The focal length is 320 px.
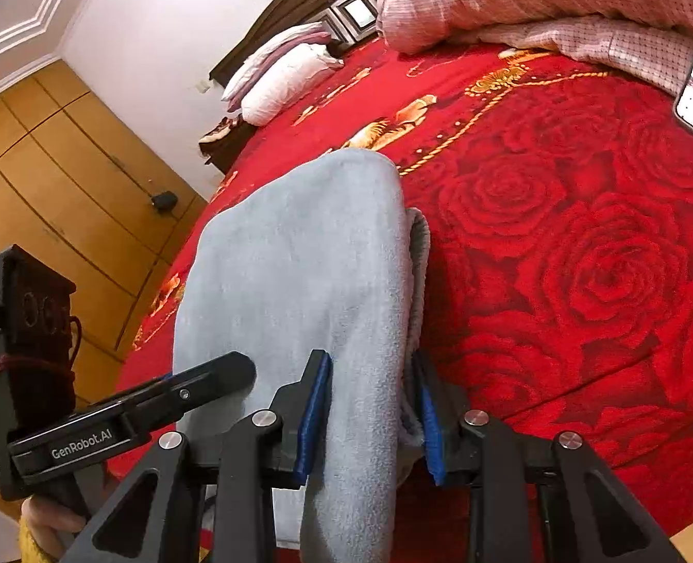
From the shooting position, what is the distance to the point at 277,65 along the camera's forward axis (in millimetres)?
1252

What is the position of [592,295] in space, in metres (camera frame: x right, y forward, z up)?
(0.110, 0.111, -0.007)

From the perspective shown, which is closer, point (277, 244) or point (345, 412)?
point (345, 412)

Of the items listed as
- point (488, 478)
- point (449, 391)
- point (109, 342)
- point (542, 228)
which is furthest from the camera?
point (109, 342)

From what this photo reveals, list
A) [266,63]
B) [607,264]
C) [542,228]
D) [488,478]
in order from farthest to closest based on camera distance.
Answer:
[266,63] > [542,228] > [607,264] > [488,478]

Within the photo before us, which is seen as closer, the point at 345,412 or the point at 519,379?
the point at 345,412

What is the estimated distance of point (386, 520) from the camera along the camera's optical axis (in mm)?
69

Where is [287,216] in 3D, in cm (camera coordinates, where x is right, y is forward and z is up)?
(-3.3, 17.0, 3.5)

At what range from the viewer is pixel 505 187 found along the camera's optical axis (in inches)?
7.13

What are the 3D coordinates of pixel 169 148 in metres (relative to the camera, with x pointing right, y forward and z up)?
(-1.560, 2.270, 1.137)

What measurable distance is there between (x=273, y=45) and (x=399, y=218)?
1.64 metres

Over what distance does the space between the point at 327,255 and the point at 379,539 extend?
4.38 inches

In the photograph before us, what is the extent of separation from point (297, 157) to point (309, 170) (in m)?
0.41

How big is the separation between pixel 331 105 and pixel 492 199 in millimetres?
658

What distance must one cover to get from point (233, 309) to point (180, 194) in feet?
8.97

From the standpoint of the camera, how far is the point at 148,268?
1.95 meters

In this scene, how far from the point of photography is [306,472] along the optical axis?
6.8cm

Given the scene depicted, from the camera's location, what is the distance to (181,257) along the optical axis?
0.79 metres

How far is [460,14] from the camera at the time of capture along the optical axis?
31.6 centimetres

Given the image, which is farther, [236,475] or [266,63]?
[266,63]

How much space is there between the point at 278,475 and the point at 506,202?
0.18 m

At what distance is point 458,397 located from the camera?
85 mm

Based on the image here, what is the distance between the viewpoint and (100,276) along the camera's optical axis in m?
1.60
